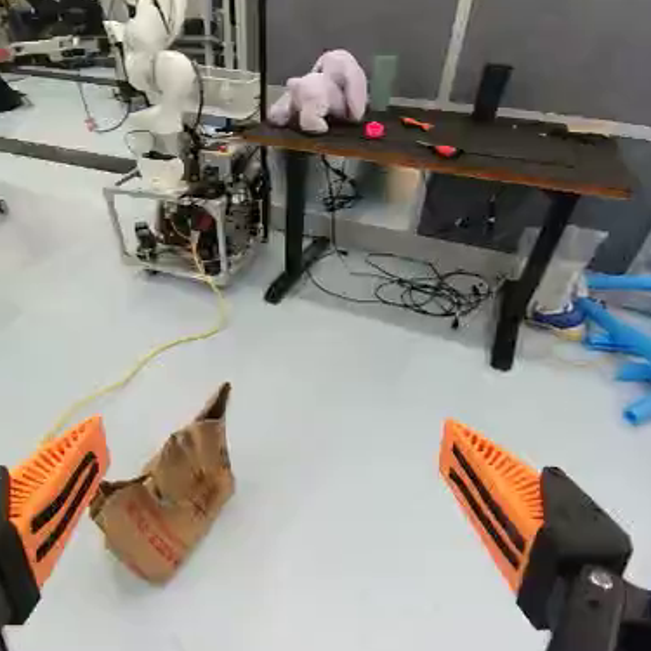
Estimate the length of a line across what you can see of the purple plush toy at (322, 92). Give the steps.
Actual size ≈ 31.2 cm
Edges: (269, 109), (365, 80)
Size in pixels = √((365 - 269)² + (109 - 80)²) = 100 px
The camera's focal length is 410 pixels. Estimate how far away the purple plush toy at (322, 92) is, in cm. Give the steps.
Depth = focal length · actual size / size in pixels = 410 · 31.2 / 100 = 127.9 cm
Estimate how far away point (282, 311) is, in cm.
166.7
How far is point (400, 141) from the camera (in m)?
1.248
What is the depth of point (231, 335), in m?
1.554
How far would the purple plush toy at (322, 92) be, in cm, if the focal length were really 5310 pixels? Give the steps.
Depth = focal length · actual size / size in pixels = 5310 · 31.2 / 100 = 1656.7 cm
